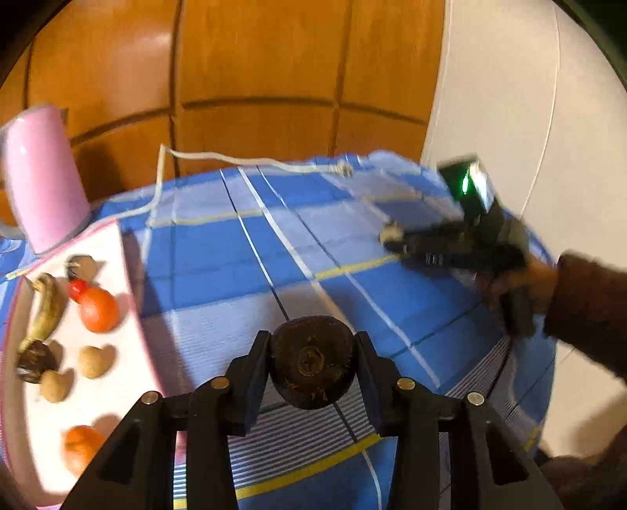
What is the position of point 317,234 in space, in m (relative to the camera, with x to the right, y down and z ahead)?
(0.007, -0.049, 0.305)

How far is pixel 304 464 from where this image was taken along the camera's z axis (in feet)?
0.360

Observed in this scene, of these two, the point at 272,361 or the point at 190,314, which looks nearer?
the point at 272,361

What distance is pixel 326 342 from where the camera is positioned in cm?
10.5

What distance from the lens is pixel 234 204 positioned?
34.9 centimetres

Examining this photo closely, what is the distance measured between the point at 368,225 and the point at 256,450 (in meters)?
0.310

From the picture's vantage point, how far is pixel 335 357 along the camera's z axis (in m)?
0.102

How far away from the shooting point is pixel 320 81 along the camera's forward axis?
17.25 inches

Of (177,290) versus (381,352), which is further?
(177,290)

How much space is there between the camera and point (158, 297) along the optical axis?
7.57 inches

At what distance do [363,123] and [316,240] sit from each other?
47.7 centimetres

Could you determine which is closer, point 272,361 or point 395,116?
point 272,361

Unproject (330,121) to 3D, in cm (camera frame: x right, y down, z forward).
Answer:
(4.9, -38.6, 52.3)

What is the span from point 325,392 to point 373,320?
0.386 feet

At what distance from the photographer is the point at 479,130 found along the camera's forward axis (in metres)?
0.506

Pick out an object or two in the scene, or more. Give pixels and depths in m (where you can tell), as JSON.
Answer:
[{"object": "brown sleeve", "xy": [588, 310]}, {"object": "pink-edged white tray", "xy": [118, 267], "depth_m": 0.211}, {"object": "blue checked cloth", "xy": [220, 255], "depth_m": 0.252}, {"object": "round dark brown fruit", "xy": [312, 361], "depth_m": 0.100}, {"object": "banana", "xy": [47, 306]}]

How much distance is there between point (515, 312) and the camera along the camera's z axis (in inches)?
7.53

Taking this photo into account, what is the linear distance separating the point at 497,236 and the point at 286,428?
22.6 cm
